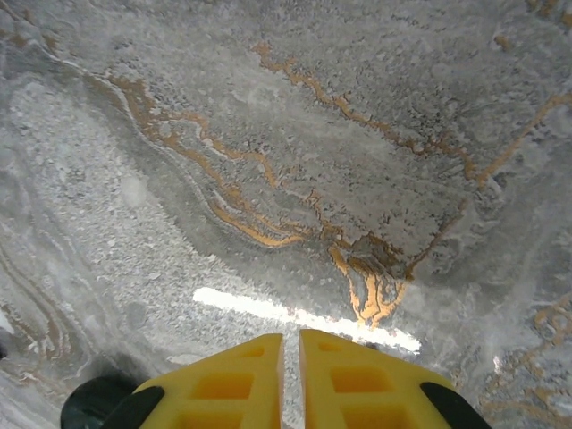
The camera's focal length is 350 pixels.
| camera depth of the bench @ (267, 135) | 10.9 centimetres |
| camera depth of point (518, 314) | 10.0 centimetres |
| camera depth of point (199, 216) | 12.6 centimetres |
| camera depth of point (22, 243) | 16.2 centimetres |
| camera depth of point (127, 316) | 15.2 centimetres |
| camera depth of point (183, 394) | 6.2 centimetres |
